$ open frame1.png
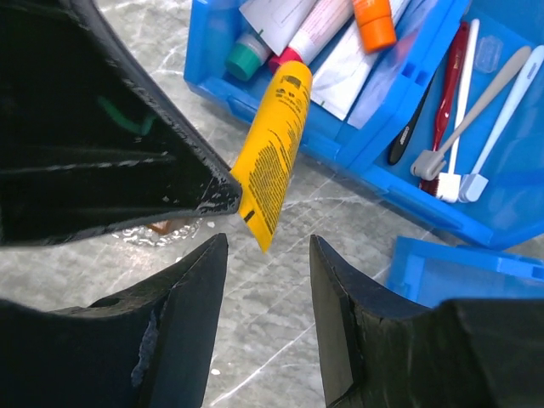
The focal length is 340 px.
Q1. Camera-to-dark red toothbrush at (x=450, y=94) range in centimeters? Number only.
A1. 32.8

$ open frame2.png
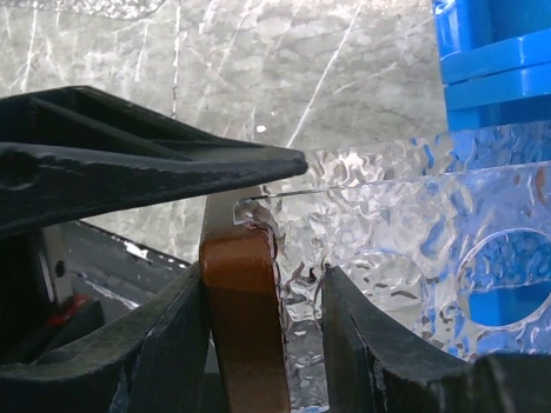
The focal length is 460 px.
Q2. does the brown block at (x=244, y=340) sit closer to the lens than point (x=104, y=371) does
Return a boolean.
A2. False

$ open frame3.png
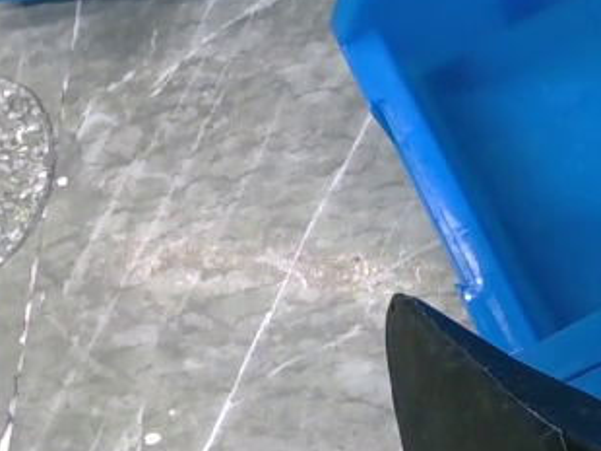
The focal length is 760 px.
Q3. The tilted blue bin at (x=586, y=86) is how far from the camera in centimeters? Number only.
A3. 30.9

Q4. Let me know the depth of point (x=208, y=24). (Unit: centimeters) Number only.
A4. 38.2

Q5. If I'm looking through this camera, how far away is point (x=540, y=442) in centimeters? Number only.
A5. 8.3

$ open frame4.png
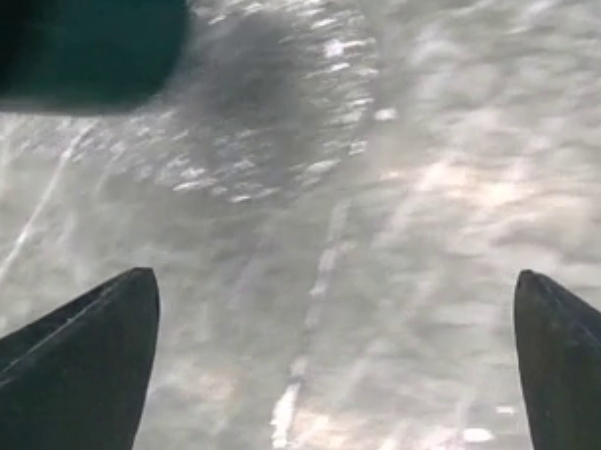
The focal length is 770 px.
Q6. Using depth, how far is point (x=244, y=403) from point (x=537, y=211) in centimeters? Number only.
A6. 15.8

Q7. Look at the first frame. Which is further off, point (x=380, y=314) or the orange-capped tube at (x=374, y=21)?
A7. orange-capped tube at (x=374, y=21)

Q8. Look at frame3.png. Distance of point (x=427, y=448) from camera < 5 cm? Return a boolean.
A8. False

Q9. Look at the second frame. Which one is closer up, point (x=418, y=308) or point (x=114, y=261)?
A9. point (x=418, y=308)

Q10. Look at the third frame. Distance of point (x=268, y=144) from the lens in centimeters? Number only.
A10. 35.6

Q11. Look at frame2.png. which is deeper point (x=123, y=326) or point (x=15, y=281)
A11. point (x=15, y=281)

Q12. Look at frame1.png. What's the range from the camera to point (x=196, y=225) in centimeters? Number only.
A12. 32.1

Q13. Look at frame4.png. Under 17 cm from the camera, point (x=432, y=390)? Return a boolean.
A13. False

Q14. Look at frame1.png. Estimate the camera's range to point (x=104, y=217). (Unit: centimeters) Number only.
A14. 10.9

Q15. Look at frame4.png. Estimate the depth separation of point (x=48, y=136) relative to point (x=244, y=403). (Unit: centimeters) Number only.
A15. 8.0

